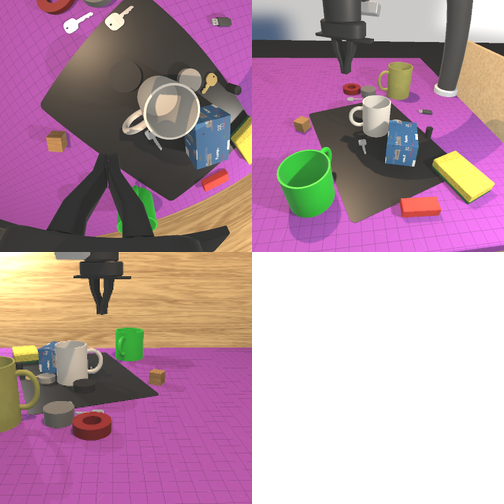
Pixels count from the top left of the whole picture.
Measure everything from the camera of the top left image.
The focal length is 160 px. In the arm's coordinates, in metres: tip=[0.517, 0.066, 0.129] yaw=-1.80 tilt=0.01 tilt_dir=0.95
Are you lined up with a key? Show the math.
Key: at (151, 136)
Spot straight below the gripper: (116, 108)
Error right in the image ≈ 0.065 m
Error up in the image ≈ -0.051 m
Image right, in the arm's axes = (cos(yaw), sin(yaw)) = (cos(-1.80), sin(-1.80)) = (-0.227, -0.974)
Image up, in the arm's axes = (-sin(yaw), cos(yaw)) = (0.974, -0.227)
Move = error right · image right + error up · image up = 0.065 · (-0.227, -0.974) + (-0.051) · (0.974, -0.227) = (-0.064, -0.052) m
New position = tip + move = (0.517, 0.066) + (-0.064, -0.052) = (0.453, 0.014) m
Length of the move = √((-0.064)² + (-0.052)²) = 0.082 m
Lined up (within 0.02 m)? 0.082 ≥ 0.02, so no
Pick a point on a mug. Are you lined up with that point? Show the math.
Mug: at (165, 108)
Spot straight below the gripper: (116, 108)
Error right in the image ≈ 0.085 m
Error up in the image ≈ 0.002 m
Image right, in the arm's axes = (cos(yaw), sin(yaw)) = (cos(-1.80), sin(-1.80)) = (-0.227, -0.974)
Image up, in the arm's axes = (-sin(yaw), cos(yaw)) = (0.974, -0.227)
Move = error right · image right + error up · image up = 0.085 · (-0.227, -0.974) + 0.002 · (0.974, -0.227) = (-0.017, -0.083) m
New position = tip + move = (0.517, 0.066) + (-0.017, -0.083) = (0.500, -0.017) m
Length of the move = √((-0.017)² + (-0.083)²) = 0.085 m
Lined up (within 0.02 m)? 0.085 ≥ 0.02, so no
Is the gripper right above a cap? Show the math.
Cap: at (190, 79)
Spot straight below the gripper: (116, 108)
Error right in the image ≈ 0.122 m
Error up in the image ≈ 0.059 m
Image right, in the arm's axes = (cos(yaw), sin(yaw)) = (cos(-1.80), sin(-1.80)) = (-0.227, -0.974)
Image up, in the arm's axes = (-sin(yaw), cos(yaw)) = (0.974, -0.227)
Move = error right · image right + error up · image up = 0.122 · (-0.227, -0.974) + 0.059 · (0.974, -0.227) = (0.030, -0.132) m
New position = tip + move = (0.517, 0.066) + (0.030, -0.132) = (0.547, -0.066) m
Length of the move = √(0.030² + (-0.132)²) = 0.135 m
Lined up (within 0.02 m)? 0.135 ≥ 0.02, so no
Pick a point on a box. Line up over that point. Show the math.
Box: at (209, 137)
Spot straight below the gripper: (116, 108)
Error right in the image ≈ 0.149 m
Error up in the image ≈ -0.025 m
Image right, in the arm's axes = (cos(yaw), sin(yaw)) = (cos(-1.80), sin(-1.80)) = (-0.227, -0.974)
Image up, in the arm's axes = (-sin(yaw), cos(yaw)) = (0.974, -0.227)
Move = error right · image right + error up · image up = 0.149 · (-0.227, -0.974) + (-0.025) · (0.974, -0.227) = (-0.058, -0.139) m
New position = tip + move = (0.517, 0.066) + (-0.058, -0.139) = (0.459, -0.073) m
Length of the move = √((-0.058)² + (-0.139)²) = 0.151 m
Already lined up (within 0.02 m)? 0.151 ≥ 0.02, so no
